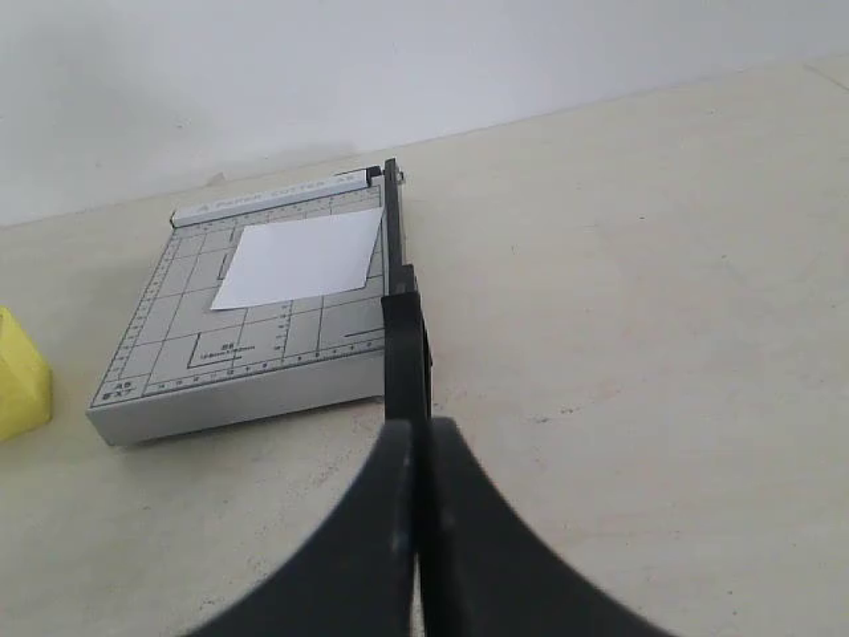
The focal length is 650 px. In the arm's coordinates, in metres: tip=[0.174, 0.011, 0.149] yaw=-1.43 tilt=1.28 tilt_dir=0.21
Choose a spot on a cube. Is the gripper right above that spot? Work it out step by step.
Cube: pixel (20, 378)
Where the gripper would land: below the picture
Offset right in the picture ≈ -0.279 m
Offset up in the picture ≈ 0.214 m
Picture right, in the arm's axes = (cos(yaw), sin(yaw)) = (cos(-1.43), sin(-1.43)) = (0.140, -0.990)
Picture up, in the arm's axes = (-sin(yaw), cos(yaw)) = (0.990, 0.140)
Move = offset right × picture right + offset up × picture up = -0.279 × (0.140, -0.990) + 0.214 × (0.990, 0.140) = (0.173, 0.306) m
New position = tip + move = (0.174, 0.011) + (0.173, 0.306) = (0.347, 0.317) m
Distance to move = √(0.173² + 0.306²) = 0.352 m
Lined up (within 0.02 m)? 0.352 ≥ 0.02, so no
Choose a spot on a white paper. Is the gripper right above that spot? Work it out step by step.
White paper: pixel (303, 256)
Where the gripper would land: below the picture
Offset right in the picture ≈ -0.110 m
Offset up in the picture ≈ 0.294 m
Picture right, in the arm's axes = (cos(yaw), sin(yaw)) = (cos(-1.43), sin(-1.43)) = (0.140, -0.990)
Picture up, in the arm's axes = (-sin(yaw), cos(yaw)) = (0.990, 0.140)
Move = offset right × picture right + offset up × picture up = -0.110 × (0.140, -0.990) + 0.294 × (0.990, 0.140) = (0.276, 0.150) m
New position = tip + move = (0.174, 0.011) + (0.276, 0.150) = (0.450, 0.161) m
Distance to move = √(0.276² + 0.150²) = 0.314 m
Lined up (within 0.02 m)? 0.314 ≥ 0.02, so no
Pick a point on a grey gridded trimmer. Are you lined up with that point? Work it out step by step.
Grey gridded trimmer: pixel (240, 360)
Where the gripper would land: below the picture
Offset right in the picture ≈ -0.132 m
Offset up in the picture ≈ 0.196 m
Picture right, in the arm's axes = (cos(yaw), sin(yaw)) = (cos(-1.43), sin(-1.43)) = (0.140, -0.990)
Picture up, in the arm's axes = (-sin(yaw), cos(yaw)) = (0.990, 0.140)
Move = offset right × picture right + offset up × picture up = -0.132 × (0.140, -0.990) + 0.196 × (0.990, 0.140) = (0.176, 0.158) m
New position = tip + move = (0.174, 0.011) + (0.176, 0.158) = (0.350, 0.169) m
Distance to move = √(0.176² + 0.158²) = 0.237 m
Lined up (within 0.02 m)? 0.237 ≥ 0.02, so no
